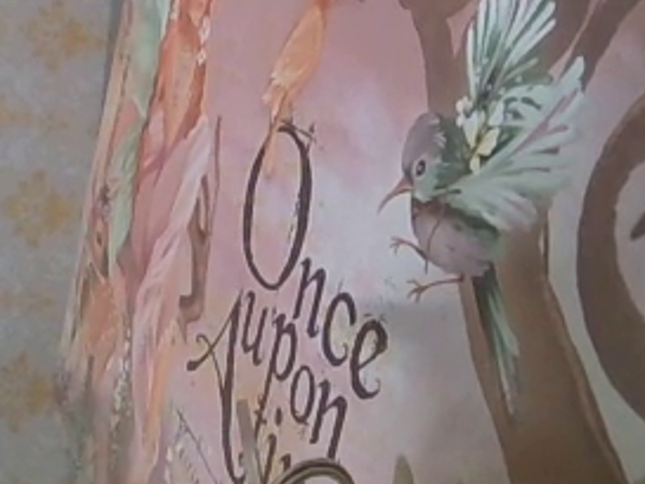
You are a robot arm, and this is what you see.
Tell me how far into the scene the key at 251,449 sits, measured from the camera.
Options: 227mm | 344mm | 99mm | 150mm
150mm
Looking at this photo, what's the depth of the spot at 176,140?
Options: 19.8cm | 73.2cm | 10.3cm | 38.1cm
19.8cm
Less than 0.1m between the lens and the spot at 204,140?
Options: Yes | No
No
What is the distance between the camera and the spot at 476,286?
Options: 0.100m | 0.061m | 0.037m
0.100m
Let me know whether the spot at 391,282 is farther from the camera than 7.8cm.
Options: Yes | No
Yes
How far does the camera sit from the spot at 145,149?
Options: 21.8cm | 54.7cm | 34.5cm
21.8cm
